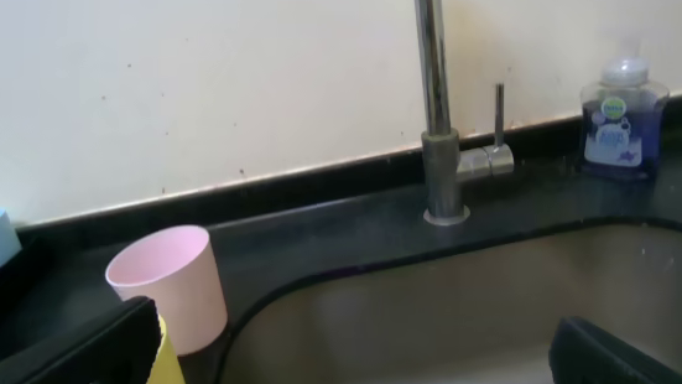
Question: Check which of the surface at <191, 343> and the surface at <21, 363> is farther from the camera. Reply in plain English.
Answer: Of the two, the surface at <191, 343> and the surface at <21, 363>, the farther is the surface at <191, 343>.

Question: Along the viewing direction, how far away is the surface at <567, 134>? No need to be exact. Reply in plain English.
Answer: Along the camera's viewing axis, the surface at <567, 134> is 49cm out.

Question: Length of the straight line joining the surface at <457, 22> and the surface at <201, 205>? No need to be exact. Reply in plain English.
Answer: The distance of the surface at <457, 22> from the surface at <201, 205> is about 37cm.

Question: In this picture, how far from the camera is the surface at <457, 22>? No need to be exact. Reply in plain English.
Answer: The range from the camera to the surface at <457, 22> is 44cm.

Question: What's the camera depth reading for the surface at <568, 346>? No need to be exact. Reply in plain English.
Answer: Seen from the camera, the surface at <568, 346> lies at a depth of 9cm.

